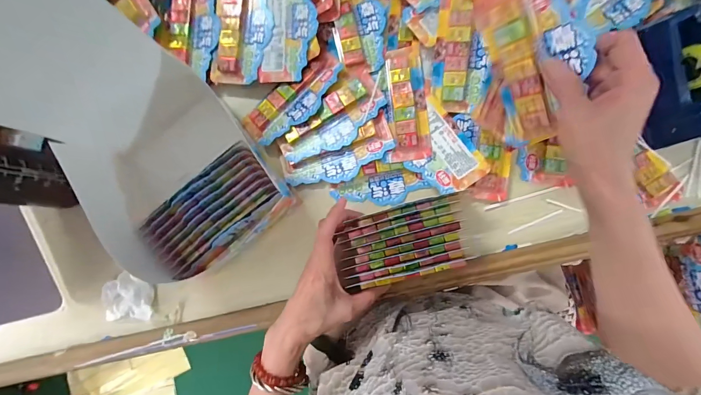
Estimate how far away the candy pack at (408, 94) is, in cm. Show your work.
Opposite edges: (405, 47), (411, 160)
Actual size: about 14.1 cm
Size in the image = sqrt((411 - 405)^2 + (160 - 47)^2) = 113 px
Focal length: about 320 px
Distance = focal length * actual size / size in the image = 320 * 14.1 / 113 = 39.9 cm
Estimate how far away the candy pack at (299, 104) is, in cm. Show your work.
Opposite edges: (251, 137), (343, 65)
Actual size: about 15.0 cm
Size in the image = sqrt((343 - 251)^2 + (137 - 65)^2) = 117 px
Distance = focal length * actual size / size in the image = 320 * 15.0 / 117 = 41.0 cm
